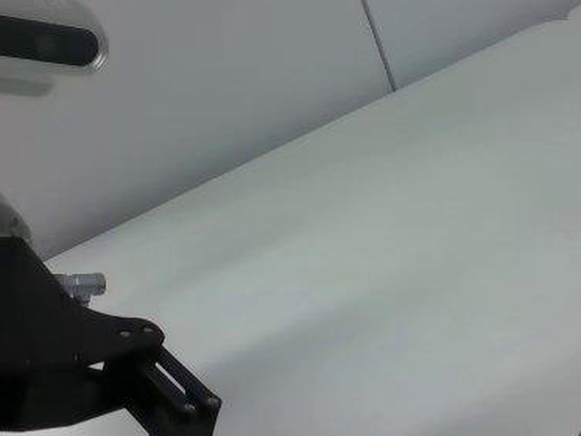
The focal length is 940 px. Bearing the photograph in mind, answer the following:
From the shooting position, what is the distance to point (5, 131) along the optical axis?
0.813 m

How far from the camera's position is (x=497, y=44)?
0.855 m

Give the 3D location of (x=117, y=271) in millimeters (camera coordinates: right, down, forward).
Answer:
(-133, 41, 733)

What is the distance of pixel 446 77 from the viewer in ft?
2.734

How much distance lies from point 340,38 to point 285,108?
81 millimetres

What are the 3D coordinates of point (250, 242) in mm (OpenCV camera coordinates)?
(-29, 18, 687)

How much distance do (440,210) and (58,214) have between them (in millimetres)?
384

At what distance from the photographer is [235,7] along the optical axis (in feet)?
2.703

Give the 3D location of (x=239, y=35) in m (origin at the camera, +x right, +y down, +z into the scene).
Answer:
(-0.046, -0.163, 0.834)

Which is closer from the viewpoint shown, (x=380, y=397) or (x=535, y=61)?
(x=380, y=397)

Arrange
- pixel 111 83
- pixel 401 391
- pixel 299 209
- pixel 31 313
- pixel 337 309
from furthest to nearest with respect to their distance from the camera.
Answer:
pixel 111 83 > pixel 299 209 > pixel 337 309 > pixel 401 391 > pixel 31 313

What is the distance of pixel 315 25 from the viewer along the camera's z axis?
33.36 inches

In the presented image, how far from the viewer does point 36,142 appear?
82.3 cm

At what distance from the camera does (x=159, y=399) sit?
32.1 cm

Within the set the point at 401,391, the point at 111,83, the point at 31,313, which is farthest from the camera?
the point at 111,83

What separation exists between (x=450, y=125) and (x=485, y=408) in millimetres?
349

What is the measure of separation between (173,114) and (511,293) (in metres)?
0.434

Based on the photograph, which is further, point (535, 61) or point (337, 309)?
point (535, 61)

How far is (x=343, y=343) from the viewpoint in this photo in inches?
20.28

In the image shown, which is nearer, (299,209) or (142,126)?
(299,209)

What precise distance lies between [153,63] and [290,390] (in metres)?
0.417

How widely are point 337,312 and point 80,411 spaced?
0.247 metres

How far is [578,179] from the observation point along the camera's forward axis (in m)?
0.574
